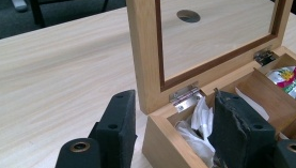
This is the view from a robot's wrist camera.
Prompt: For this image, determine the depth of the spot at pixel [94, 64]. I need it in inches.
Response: 14.1in

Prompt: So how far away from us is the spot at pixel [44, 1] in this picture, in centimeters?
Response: 127.8cm

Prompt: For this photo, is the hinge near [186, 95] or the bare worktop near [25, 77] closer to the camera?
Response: the hinge

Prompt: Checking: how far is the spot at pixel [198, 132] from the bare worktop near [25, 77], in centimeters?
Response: 25.1cm

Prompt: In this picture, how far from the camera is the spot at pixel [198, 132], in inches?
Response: 8.3in

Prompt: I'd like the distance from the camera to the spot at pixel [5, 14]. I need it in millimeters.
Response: 1483mm

